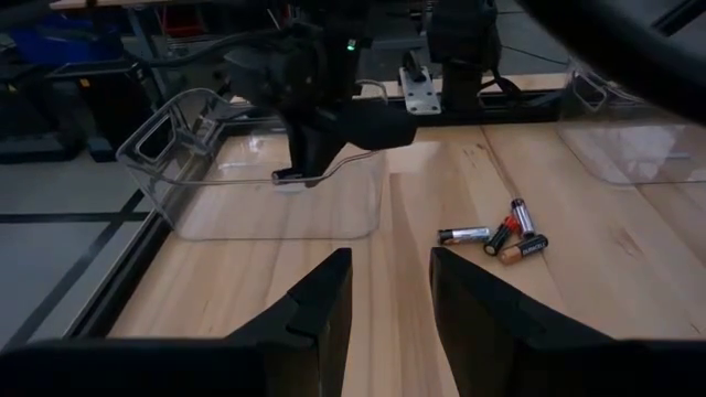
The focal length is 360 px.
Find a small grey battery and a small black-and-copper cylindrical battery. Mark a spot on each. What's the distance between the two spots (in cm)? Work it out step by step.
Small grey battery: pixel (469, 235), depth ≈ 34.7 cm
Small black-and-copper cylindrical battery: pixel (535, 244), depth ≈ 33.1 cm
Gap in the image plane ≈ 5.7 cm
Depth gap = 34.7 - 33.1 = 1.6 cm
Straight-line distance = sqrt(gap in the image plane^2 + depth gap^2) = sqrt(5.7^2 + 1.6^2) = 5.9 cm
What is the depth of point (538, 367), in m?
0.053
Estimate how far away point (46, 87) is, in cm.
196.0
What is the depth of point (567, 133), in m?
0.491
